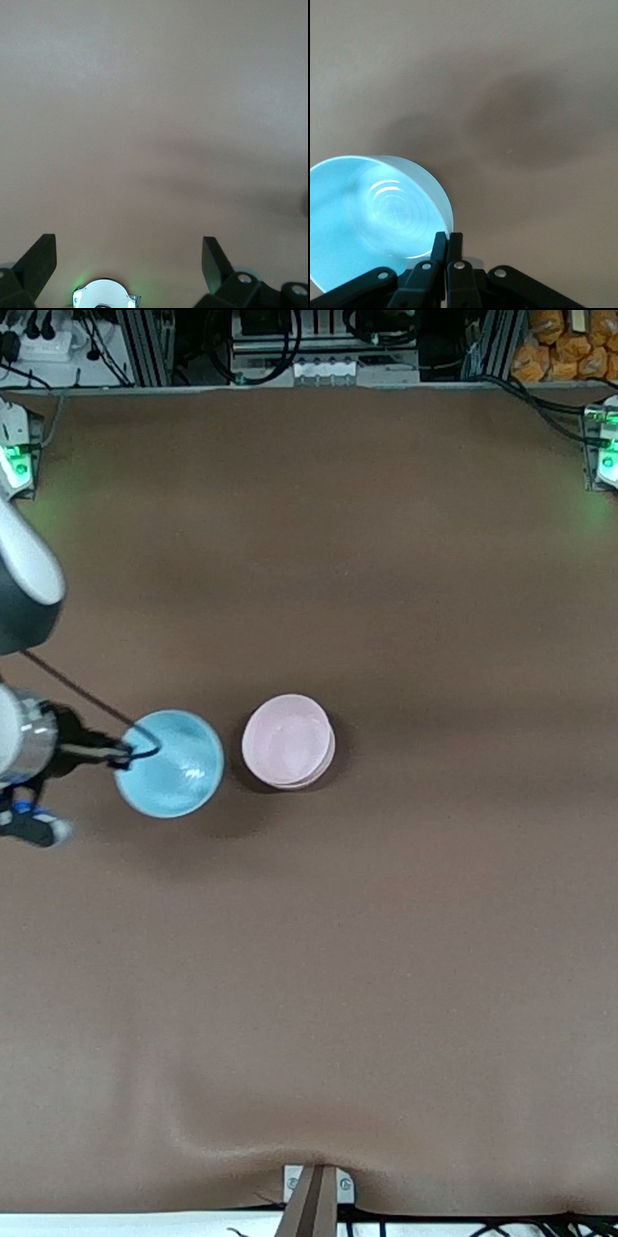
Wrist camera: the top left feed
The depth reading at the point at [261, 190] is 68.8 centimeters.
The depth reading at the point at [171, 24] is 58.4 centimeters.
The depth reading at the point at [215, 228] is 70.5 centimeters.
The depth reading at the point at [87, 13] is 56.8 centimeters.
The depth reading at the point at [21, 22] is 56.5 centimeters.
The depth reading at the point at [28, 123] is 61.5 centimeters.
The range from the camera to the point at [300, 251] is 73.4 centimeters.
